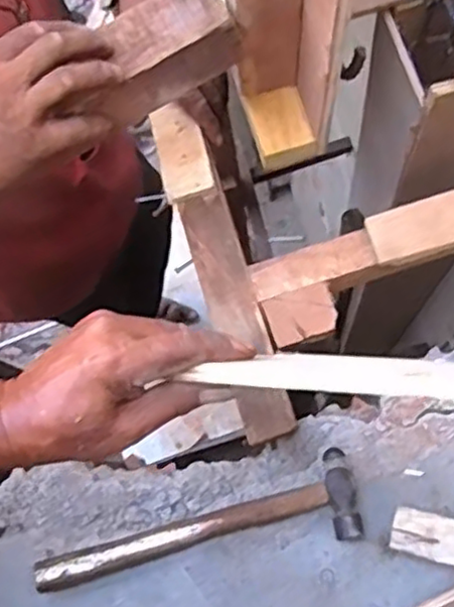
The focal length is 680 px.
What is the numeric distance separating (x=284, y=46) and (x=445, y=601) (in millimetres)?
495

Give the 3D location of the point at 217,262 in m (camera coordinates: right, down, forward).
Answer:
(-0.008, -0.039, 0.656)

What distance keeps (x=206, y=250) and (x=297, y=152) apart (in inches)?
5.00

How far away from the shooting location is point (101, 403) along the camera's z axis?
398 mm

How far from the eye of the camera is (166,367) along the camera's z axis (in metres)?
0.41

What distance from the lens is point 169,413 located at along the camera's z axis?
427 millimetres

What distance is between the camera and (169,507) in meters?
0.67

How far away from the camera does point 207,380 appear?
41.8 cm

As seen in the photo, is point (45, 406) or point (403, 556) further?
point (403, 556)

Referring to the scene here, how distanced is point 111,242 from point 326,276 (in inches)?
19.73

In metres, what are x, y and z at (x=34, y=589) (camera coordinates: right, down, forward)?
(-0.169, 0.253, 0.629)

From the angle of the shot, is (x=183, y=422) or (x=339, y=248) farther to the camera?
(x=183, y=422)

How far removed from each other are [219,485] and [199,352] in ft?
0.97

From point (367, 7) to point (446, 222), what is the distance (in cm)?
23.3

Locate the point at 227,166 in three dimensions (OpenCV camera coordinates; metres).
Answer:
(0.002, -0.321, 1.615)

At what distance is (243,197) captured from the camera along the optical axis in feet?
5.77

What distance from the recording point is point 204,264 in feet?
2.16

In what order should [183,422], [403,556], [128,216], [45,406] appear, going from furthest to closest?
[183,422]
[128,216]
[403,556]
[45,406]

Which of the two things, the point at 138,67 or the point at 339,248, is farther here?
the point at 339,248

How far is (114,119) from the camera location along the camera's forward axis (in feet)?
1.81

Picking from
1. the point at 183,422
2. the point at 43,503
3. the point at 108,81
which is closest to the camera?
the point at 108,81

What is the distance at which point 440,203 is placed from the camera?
0.61 meters

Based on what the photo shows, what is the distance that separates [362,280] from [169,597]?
340mm
